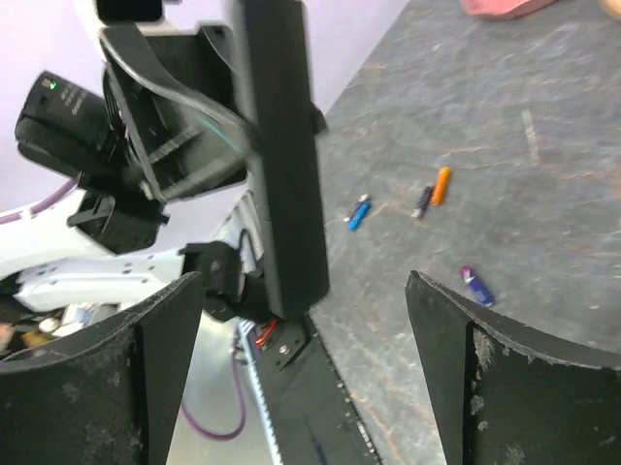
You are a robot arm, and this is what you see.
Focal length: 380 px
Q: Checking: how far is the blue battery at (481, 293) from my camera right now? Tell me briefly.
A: About 327 millimetres.
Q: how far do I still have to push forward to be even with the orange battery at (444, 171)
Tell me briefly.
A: Estimated 230 millimetres.
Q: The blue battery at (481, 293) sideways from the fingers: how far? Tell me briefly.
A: Roughly 153 millimetres right.
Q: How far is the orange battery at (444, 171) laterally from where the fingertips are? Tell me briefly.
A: It's 153 millimetres right.
